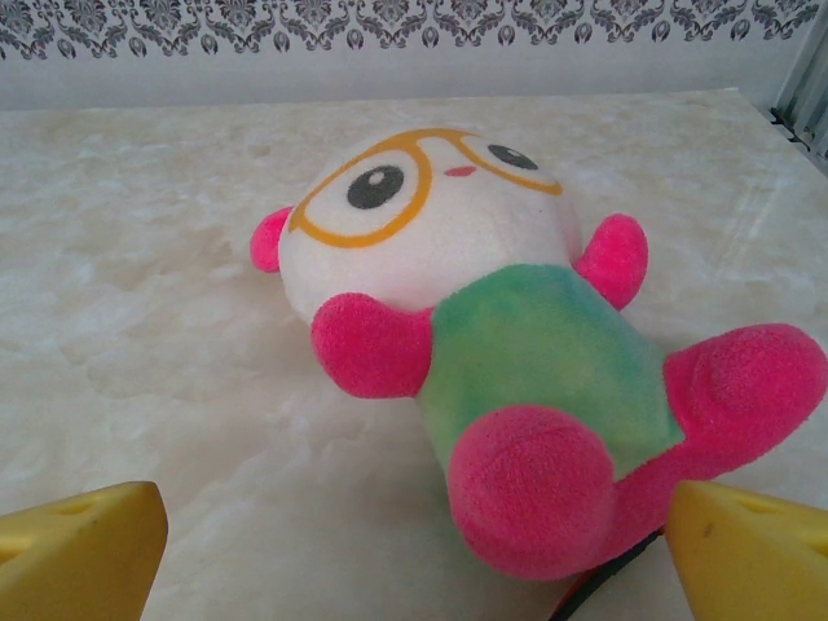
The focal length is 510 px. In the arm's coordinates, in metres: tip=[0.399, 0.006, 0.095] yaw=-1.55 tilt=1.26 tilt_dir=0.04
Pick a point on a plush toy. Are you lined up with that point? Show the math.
Plush toy: pixel (492, 351)
Where the gripper would land if lowered vertically: below the image
Gap right in the image ≈ 0.021 m
Gap up in the image ≈ 0.058 m
Image right, in the arm's axes = (cos(yaw), sin(yaw)) = (cos(-1.55), sin(-1.55)) = (0.021, -1.000)
Image up, in the arm's axes = (-sin(yaw), cos(yaw)) = (1.000, 0.021)
Move = gap right * image right + gap up * image up = 0.021 * (0.021, -1.000) + 0.058 * (1.000, 0.021) = (0.058, -0.020) m
Target = tip + move = (0.399, 0.006) + (0.058, -0.020) = (0.457, -0.014) m
Distance to move = sqrt(0.058^2 + (-0.020)^2) = 0.061 m
Lined up (within 0.02 m)? 0.061 >= 0.02, so no
